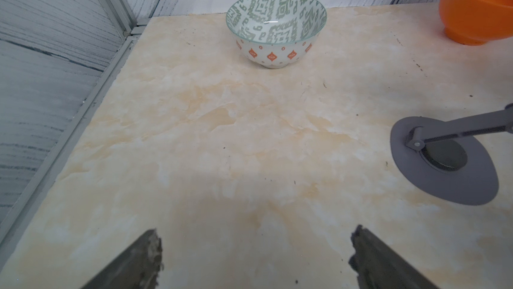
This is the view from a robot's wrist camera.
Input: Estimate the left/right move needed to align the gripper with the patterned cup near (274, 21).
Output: 3.6 cm to the right
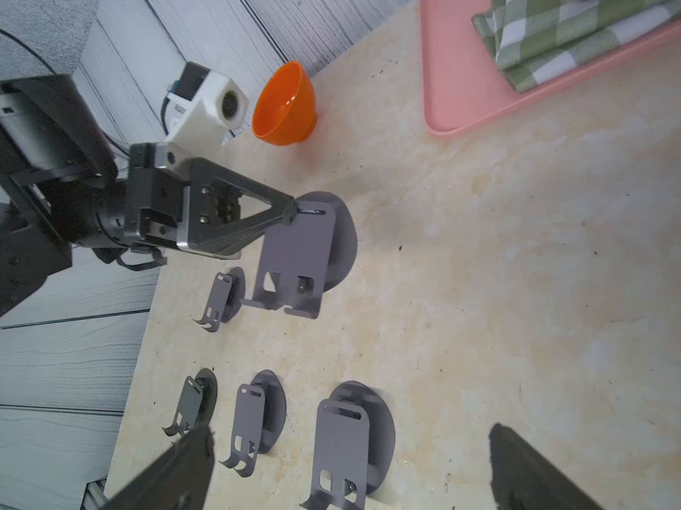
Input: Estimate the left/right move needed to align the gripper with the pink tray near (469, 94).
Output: 11.0 cm to the right
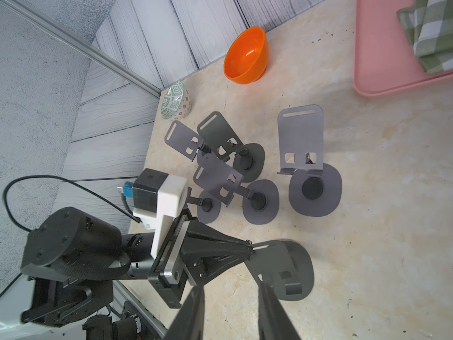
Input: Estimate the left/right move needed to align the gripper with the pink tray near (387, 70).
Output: 22.6 cm to the right
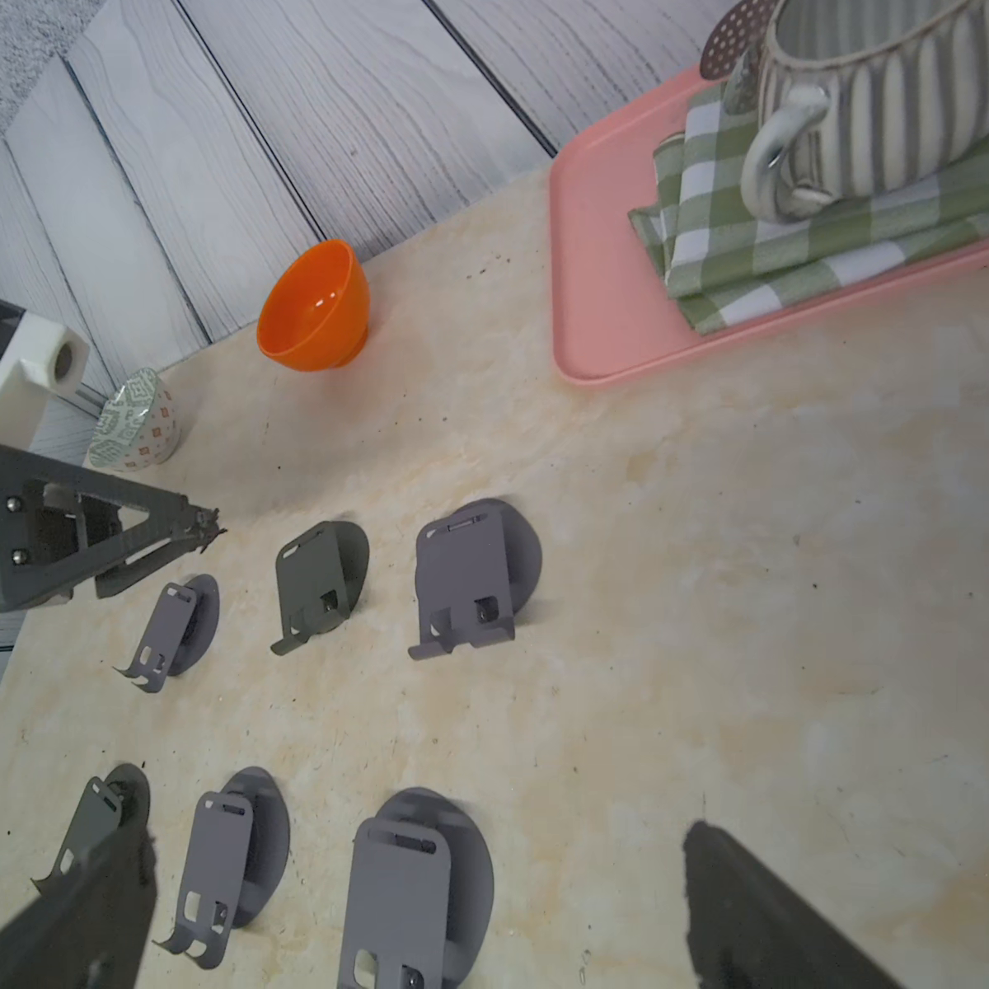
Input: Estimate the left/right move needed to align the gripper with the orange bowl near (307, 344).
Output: 9.3 cm to the left
